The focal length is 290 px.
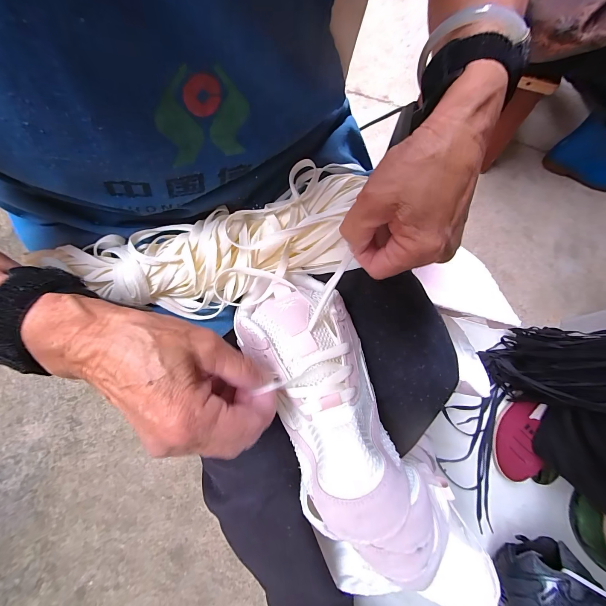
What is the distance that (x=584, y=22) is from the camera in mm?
437

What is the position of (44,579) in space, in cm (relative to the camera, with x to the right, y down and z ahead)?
(-47.5, 50.8, 52.9)

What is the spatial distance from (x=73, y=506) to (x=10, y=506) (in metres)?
0.127

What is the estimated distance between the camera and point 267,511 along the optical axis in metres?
0.268

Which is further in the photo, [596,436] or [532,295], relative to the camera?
[532,295]

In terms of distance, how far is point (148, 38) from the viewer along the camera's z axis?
14.8cm

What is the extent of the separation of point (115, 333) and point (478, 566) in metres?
0.509

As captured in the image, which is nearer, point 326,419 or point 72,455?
point 326,419

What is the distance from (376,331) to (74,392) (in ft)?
2.270

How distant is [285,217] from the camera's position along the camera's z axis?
26.5cm

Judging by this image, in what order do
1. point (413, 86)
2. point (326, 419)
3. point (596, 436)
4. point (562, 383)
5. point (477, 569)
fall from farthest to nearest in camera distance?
point (413, 86) → point (562, 383) → point (596, 436) → point (477, 569) → point (326, 419)

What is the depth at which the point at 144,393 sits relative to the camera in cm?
14.9

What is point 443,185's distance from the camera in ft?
0.545

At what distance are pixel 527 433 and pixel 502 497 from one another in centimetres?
13.1

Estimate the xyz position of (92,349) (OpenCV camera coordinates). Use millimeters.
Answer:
(-111, 25, 153)

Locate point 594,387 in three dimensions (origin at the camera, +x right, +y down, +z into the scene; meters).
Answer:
(0.456, 0.132, 0.451)

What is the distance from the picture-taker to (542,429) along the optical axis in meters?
0.530

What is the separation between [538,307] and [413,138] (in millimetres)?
709

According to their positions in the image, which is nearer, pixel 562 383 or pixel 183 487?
pixel 562 383

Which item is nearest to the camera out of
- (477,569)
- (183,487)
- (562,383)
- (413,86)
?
(477,569)

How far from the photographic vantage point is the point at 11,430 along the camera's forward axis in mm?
606

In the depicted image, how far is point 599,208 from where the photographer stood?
81.8cm

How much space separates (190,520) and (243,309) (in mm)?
513
